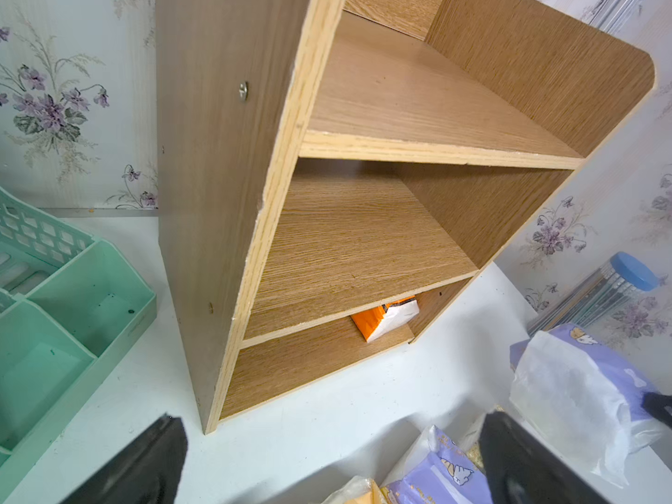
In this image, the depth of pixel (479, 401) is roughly 480 mm.
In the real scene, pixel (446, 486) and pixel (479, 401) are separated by 188 mm, point to point.
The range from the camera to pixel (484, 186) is 373 mm.
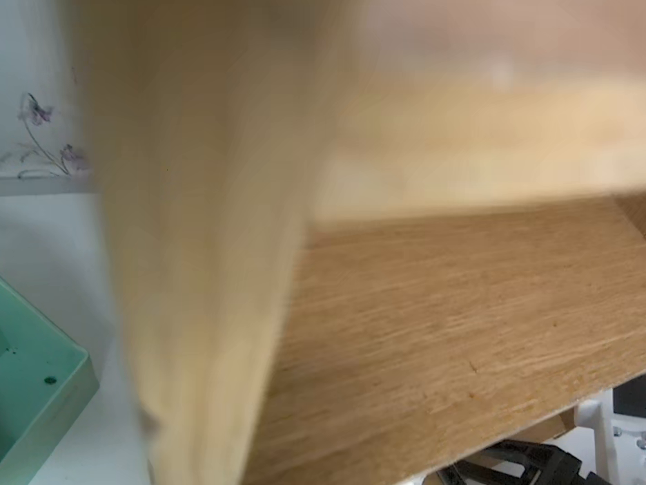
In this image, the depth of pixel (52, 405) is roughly 286 mm.
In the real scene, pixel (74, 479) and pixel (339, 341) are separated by 213 mm, point to point.
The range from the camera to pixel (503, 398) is 189 mm.
